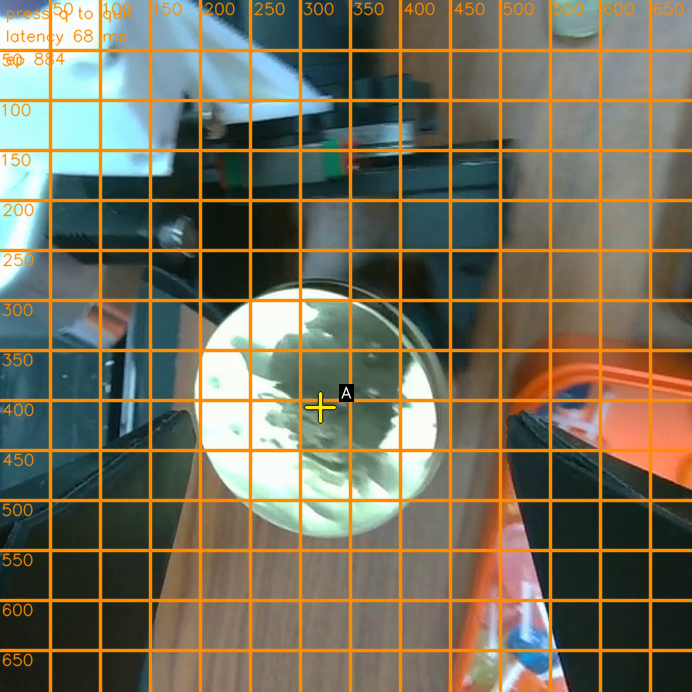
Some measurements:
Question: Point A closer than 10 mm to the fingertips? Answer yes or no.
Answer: no

